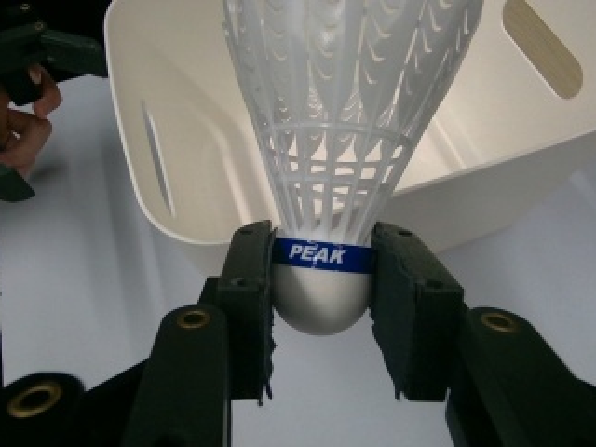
Input: how far away is the shuttlecock at <325, 254> from the camera in this shot
Report lengths in millimeters. A rough figure will do. Number only.
Output: 80
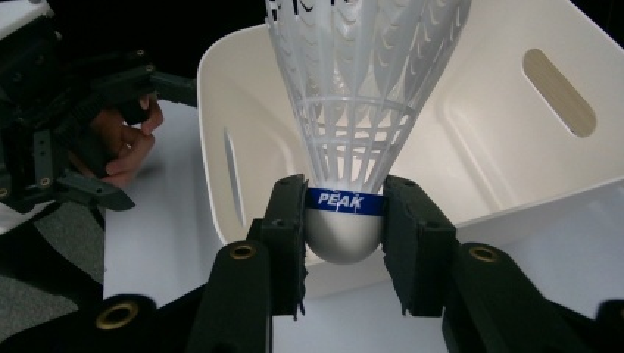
Input: how far away is the white plastic shuttlecock at <353, 111> from the camera in this shot
Report lengths in millimeters. A rough figure will do. Number only.
Output: 71
